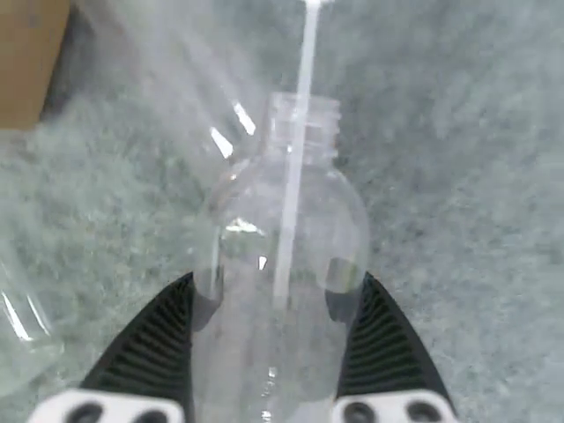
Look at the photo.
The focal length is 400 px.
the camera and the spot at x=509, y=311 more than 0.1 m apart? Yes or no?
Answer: yes
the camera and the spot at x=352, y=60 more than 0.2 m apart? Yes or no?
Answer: no
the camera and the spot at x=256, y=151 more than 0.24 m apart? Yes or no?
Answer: no
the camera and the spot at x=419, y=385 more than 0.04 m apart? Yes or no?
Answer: yes
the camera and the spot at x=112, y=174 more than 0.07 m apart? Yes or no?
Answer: yes
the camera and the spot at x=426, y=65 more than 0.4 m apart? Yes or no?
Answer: no
